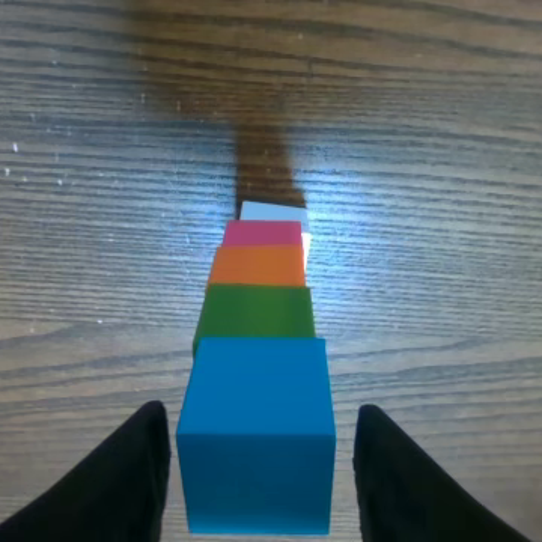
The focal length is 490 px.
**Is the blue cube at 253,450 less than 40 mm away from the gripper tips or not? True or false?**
true

